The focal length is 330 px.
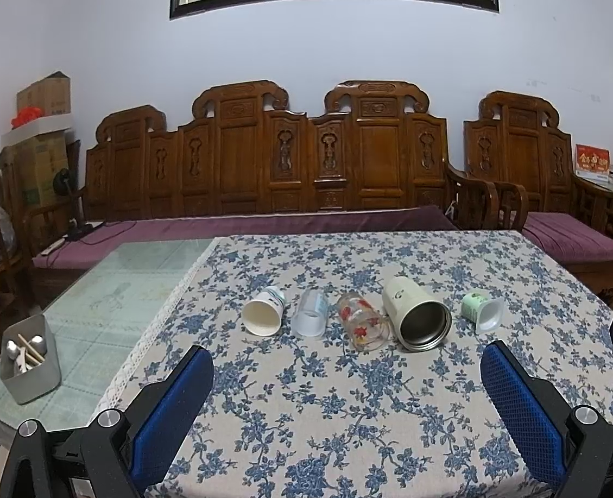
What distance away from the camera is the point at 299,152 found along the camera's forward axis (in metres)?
1.617

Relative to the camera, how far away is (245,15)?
56.70 inches

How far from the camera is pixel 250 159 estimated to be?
1.647m

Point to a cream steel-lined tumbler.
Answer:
(417, 315)

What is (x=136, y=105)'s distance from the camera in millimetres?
1661

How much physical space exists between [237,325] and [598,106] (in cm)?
226.1

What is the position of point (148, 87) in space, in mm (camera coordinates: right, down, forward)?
(-942, -920, 1620)

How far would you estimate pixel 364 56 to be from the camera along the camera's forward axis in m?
1.470

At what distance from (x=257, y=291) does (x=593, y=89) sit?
2.196 meters

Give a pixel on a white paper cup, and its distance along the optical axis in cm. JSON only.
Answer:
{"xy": [265, 313], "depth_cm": 56.4}

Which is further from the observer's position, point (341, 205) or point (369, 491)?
point (341, 205)

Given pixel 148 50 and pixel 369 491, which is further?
pixel 148 50

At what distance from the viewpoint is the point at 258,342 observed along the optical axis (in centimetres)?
55.3

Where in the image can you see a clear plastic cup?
[311,315]

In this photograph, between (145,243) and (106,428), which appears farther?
(145,243)

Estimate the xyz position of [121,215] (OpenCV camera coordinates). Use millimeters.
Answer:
(-1114, -197, 1779)

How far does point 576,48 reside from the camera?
1231 mm

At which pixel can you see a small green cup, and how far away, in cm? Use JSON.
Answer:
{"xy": [483, 311], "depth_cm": 51.2}

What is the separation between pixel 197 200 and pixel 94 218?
773 mm

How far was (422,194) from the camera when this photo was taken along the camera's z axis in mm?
1580

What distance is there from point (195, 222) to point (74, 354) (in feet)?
3.726
